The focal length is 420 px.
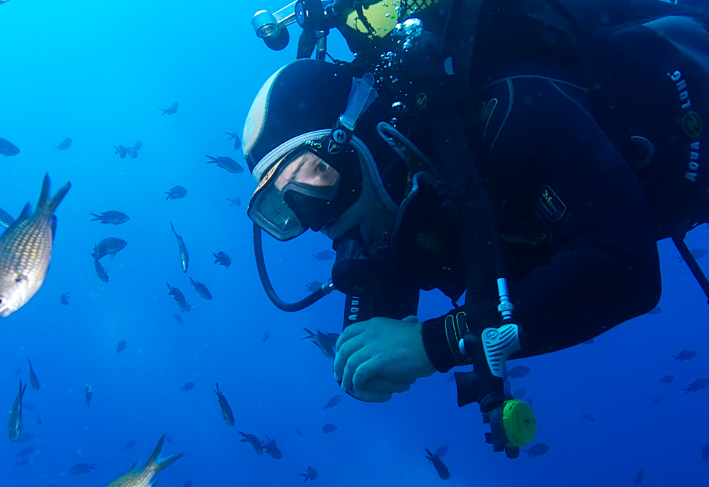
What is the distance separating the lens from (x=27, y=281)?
86.1 inches

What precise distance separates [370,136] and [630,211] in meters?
1.28

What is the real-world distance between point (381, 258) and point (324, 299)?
35.0 meters

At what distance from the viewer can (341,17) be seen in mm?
2397

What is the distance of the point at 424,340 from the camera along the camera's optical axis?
178 centimetres

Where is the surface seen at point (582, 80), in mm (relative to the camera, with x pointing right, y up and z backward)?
(1074, 763, -1950)

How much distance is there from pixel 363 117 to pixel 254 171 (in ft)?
2.28

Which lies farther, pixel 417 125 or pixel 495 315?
pixel 417 125

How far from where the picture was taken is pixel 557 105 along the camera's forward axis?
1.64 meters

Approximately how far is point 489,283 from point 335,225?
3.31 ft

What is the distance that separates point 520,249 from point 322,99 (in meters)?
1.44

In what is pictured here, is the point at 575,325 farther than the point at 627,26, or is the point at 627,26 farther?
the point at 627,26

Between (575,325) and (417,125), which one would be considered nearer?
(575,325)

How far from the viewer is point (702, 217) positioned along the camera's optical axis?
7.72ft

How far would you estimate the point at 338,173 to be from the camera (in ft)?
7.37

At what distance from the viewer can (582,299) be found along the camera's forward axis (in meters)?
1.57

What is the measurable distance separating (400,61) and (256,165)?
99 centimetres

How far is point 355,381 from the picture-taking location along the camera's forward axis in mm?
1755

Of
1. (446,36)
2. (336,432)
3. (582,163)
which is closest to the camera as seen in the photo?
(582,163)

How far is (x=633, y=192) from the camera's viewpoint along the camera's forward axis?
5.19ft

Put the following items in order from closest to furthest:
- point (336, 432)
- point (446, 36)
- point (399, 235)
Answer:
point (446, 36) < point (399, 235) < point (336, 432)

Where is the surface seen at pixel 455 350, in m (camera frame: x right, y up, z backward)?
(0.41, -0.44, -1.72)

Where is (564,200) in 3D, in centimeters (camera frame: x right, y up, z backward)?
(84, 17, -166)
